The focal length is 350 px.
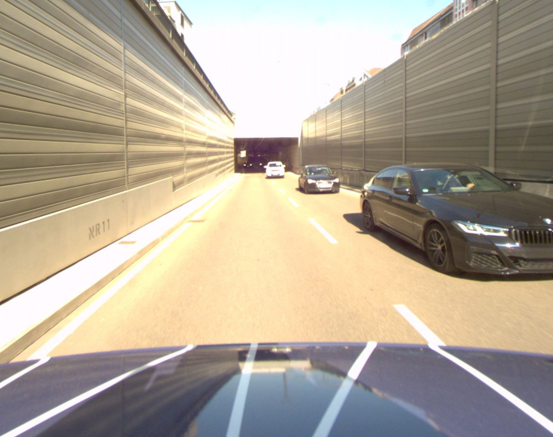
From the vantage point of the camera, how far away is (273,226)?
9513mm

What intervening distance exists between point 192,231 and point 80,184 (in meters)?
3.89

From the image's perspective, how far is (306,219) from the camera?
34.9 ft

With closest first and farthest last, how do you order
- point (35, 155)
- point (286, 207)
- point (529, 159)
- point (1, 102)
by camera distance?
point (1, 102), point (35, 155), point (529, 159), point (286, 207)

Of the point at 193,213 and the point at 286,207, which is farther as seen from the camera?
the point at 286,207

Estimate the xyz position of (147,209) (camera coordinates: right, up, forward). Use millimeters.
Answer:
(-3218, 235, 8437)

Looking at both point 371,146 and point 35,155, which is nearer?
point 35,155

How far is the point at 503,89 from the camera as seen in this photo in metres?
7.82

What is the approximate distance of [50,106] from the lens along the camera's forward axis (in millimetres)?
4318

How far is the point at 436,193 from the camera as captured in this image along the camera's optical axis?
7.32 metres

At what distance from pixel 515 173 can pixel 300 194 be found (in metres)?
11.5

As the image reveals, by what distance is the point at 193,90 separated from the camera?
1423cm

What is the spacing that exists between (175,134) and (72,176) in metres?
6.81

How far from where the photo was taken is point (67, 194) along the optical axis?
4.91 m

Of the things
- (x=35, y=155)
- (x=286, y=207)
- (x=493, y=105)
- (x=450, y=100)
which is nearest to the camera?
(x=35, y=155)

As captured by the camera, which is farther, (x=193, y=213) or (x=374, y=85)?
(x=374, y=85)

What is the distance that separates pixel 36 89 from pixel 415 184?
773 centimetres

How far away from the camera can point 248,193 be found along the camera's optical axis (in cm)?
1985

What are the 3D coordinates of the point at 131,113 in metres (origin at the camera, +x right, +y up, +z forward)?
(-3.25, 2.32, 7.27)

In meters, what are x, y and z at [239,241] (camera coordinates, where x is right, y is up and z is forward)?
(-0.87, -0.47, 7.84)

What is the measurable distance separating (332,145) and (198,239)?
769 inches

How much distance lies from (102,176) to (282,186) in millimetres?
18510

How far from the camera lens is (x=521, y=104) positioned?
742 cm
